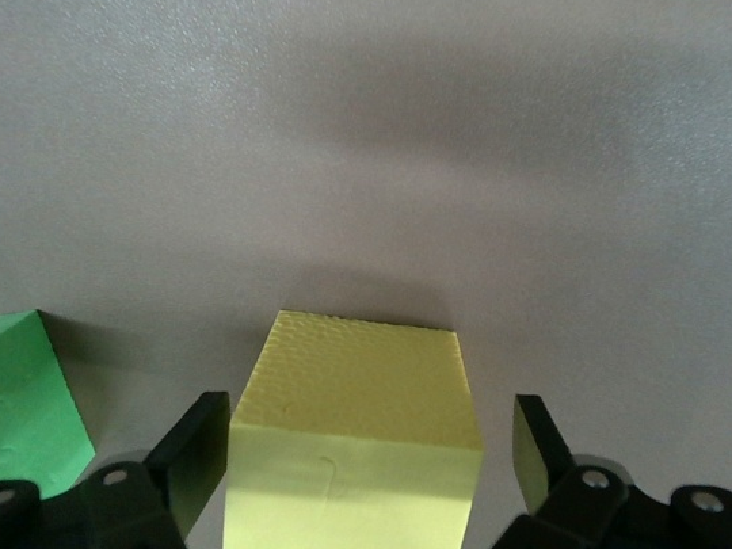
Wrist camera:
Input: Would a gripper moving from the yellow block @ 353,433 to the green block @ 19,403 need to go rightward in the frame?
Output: No.
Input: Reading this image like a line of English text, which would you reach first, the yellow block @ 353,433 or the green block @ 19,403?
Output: The green block.
